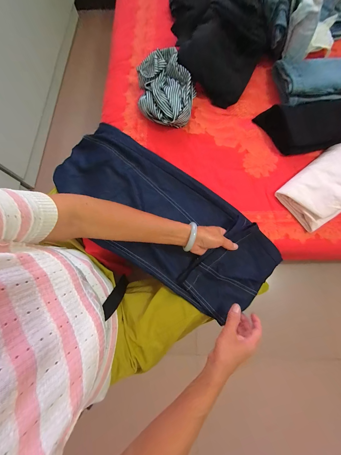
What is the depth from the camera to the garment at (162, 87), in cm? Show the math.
Opposite edges: (171, 46), (171, 127)
Actual span across the line of sight ~ 23.9 cm
Span in the image = 127 - 46 = 81 px
Focal length ~ 180 px
Distance from the camera = focal length * actual span / span in the image = 180 * 23.9 / 81 = 53.1 cm
